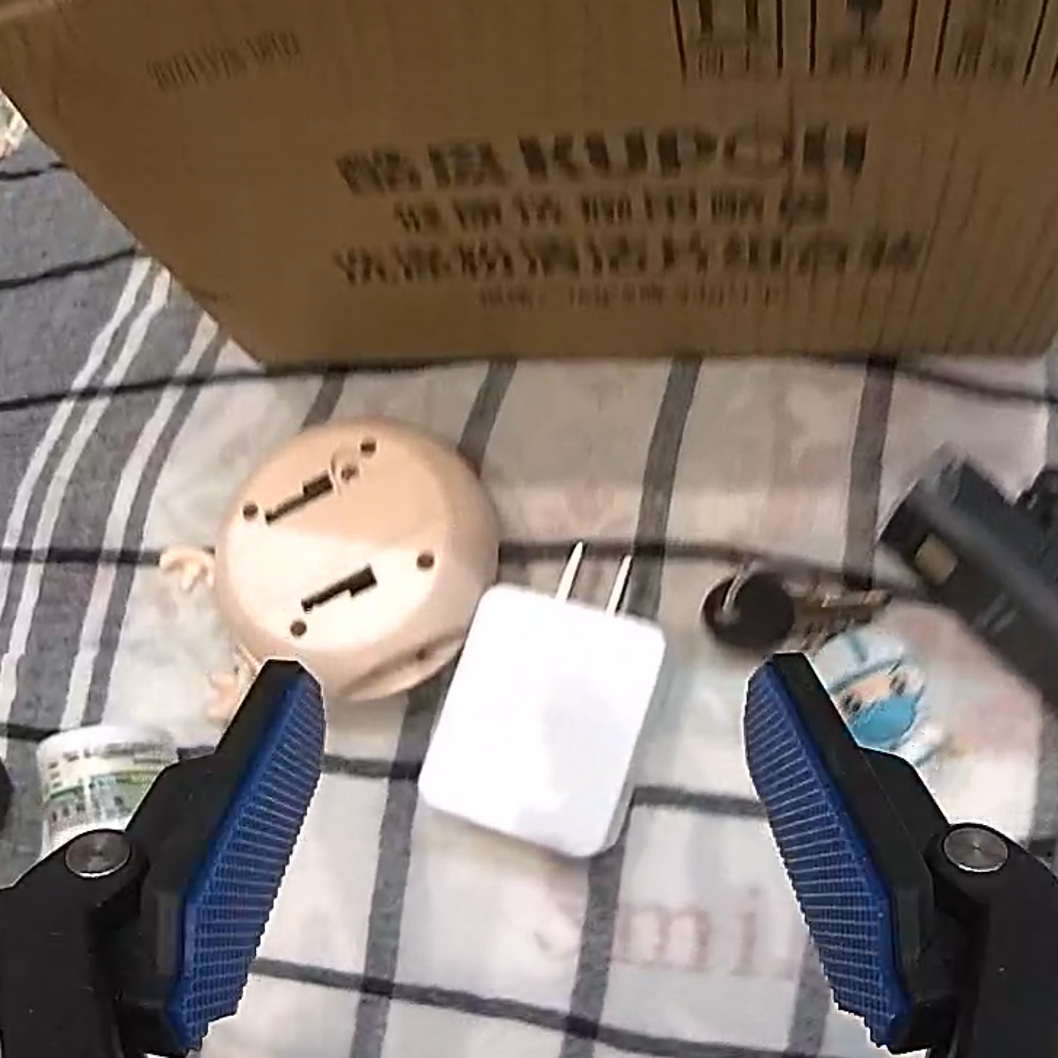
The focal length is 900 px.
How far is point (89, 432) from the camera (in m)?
0.28
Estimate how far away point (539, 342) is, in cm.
23.6
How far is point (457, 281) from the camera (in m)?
0.21
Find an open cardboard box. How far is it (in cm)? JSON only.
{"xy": [603, 83], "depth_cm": 14.1}
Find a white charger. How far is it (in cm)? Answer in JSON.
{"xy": [547, 721], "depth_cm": 19.0}
